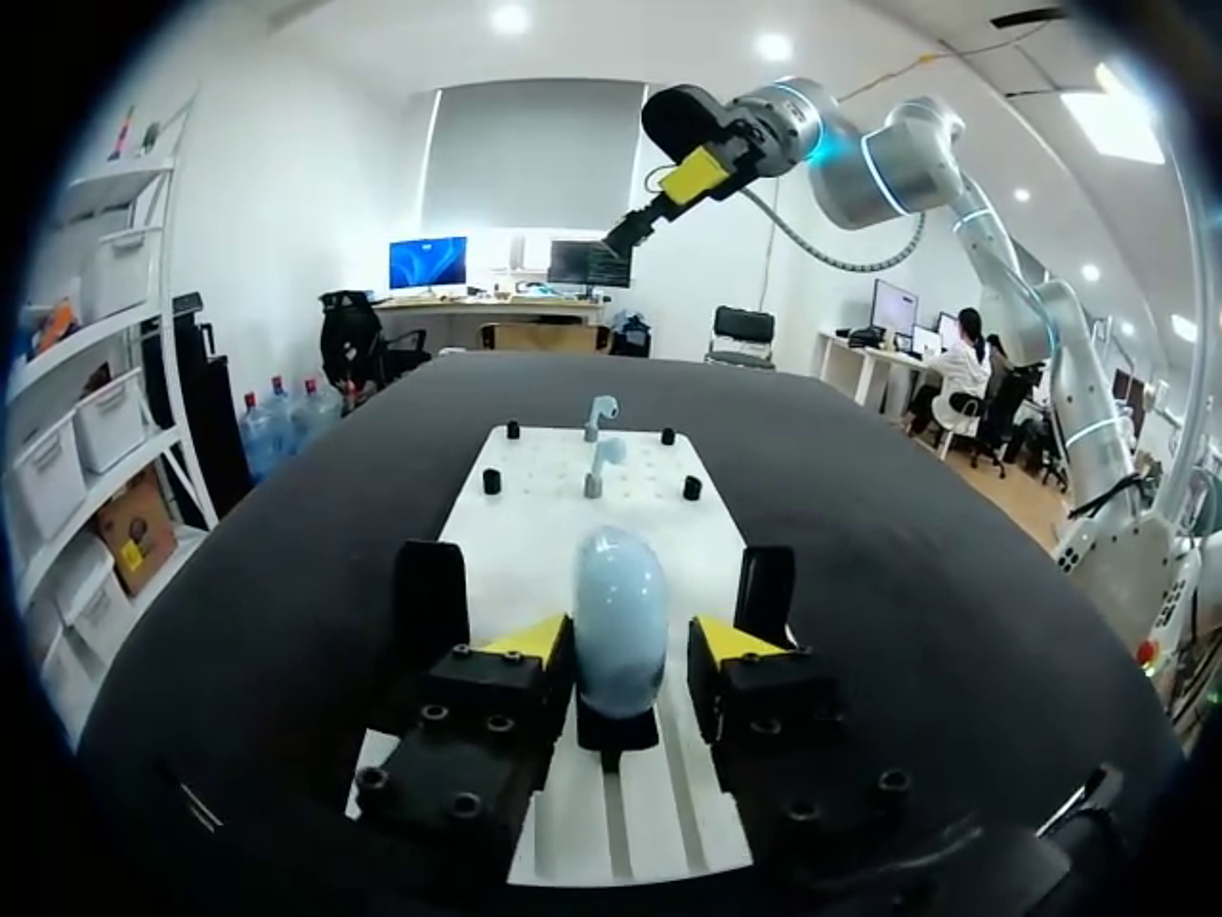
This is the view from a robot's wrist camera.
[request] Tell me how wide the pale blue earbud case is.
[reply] About 2.4 cm across.
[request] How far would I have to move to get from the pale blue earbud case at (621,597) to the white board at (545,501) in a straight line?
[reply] About 14.4 cm.
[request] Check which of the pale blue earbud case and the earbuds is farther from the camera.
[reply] The earbuds are the farther one.
